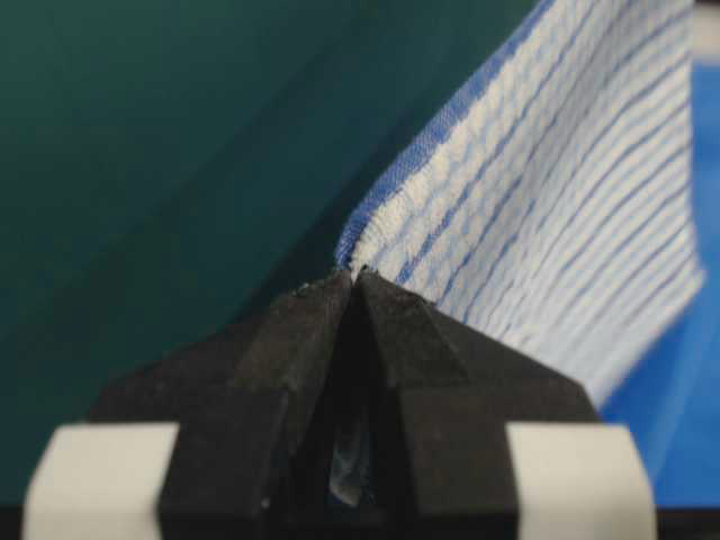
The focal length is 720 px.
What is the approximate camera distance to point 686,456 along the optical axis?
1.258ft

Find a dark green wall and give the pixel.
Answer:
(170, 135)

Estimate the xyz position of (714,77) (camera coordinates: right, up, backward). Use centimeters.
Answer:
(32.0, 16.4, -61.8)

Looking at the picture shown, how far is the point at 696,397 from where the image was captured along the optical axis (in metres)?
0.407

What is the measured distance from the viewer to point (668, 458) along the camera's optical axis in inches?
15.13

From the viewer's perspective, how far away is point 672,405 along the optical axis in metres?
0.407

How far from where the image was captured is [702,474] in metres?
0.373

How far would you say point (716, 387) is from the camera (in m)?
0.409

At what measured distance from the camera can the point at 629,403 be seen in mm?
414

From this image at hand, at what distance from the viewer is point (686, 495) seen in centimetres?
36.7
